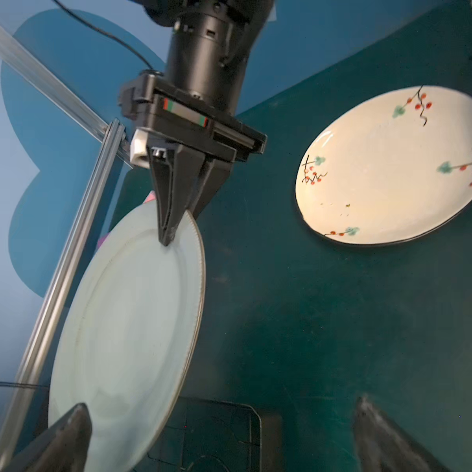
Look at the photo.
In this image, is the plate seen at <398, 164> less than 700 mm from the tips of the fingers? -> Yes.
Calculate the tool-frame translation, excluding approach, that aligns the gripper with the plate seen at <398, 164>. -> Right 219 mm; up 43 mm.
